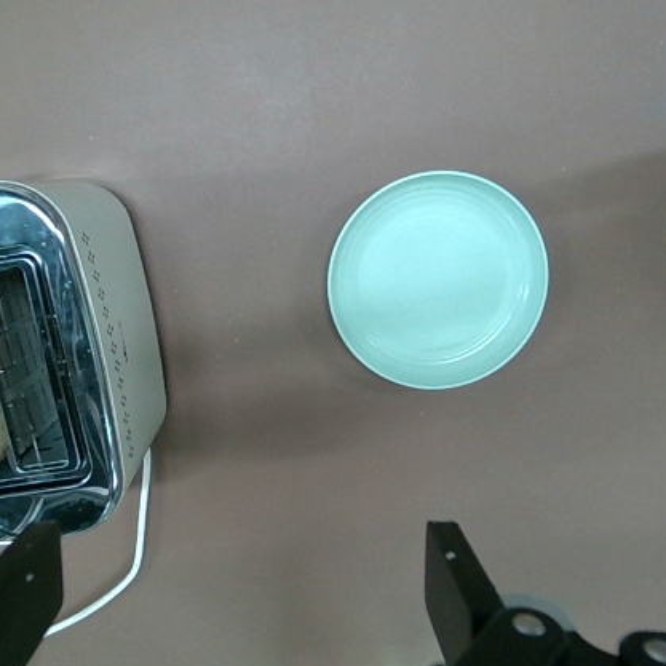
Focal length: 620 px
- Pulling the toaster toward the side edge of the photo it's farthest from: left or right?
- right
- Looking at a transparency of this image from its reverse side, is the blue plate at (436, 265) to the right or left?
- left
- To move the toaster toward the middle of the image, do I slide it right or left?
- right
